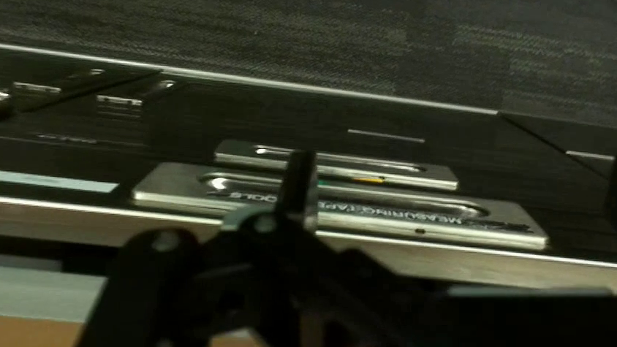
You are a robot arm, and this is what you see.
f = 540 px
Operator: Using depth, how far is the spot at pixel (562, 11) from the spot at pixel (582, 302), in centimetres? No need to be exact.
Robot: 114 centimetres
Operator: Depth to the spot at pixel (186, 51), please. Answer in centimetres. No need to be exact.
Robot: 113 centimetres
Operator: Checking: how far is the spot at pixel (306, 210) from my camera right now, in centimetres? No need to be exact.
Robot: 13 centimetres
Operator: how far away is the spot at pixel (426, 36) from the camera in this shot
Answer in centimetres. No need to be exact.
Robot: 109 centimetres
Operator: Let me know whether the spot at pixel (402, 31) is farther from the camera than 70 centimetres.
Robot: yes
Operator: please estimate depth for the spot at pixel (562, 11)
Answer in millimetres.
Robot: 1057 millimetres
